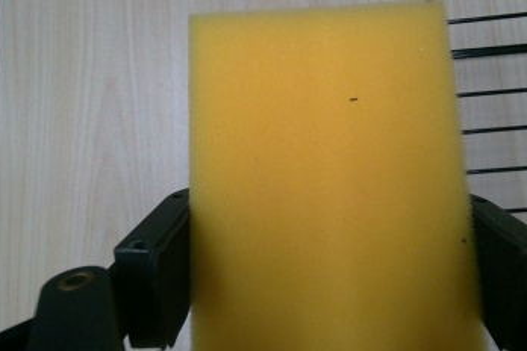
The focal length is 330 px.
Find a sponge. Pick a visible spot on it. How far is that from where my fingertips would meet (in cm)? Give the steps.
Where the fingertips would meet: pixel (316, 200), depth ≈ 11.2 cm
Sponge: pixel (326, 188), depth ≈ 7.5 cm
Forward = object depth - fingertip depth = 7.5 - 11.2 = -3.7 cm
Right of the fingertips ≈ -0.1 cm
Down from the fingertips ≈ -0.5 cm
Straight-line distance = √(forward² + right² + down²) = √((-3.7)² + (-0.1)² + (-0.5)²) = 3.7 cm
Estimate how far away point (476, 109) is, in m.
0.177
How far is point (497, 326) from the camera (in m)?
0.070
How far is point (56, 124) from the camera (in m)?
0.189
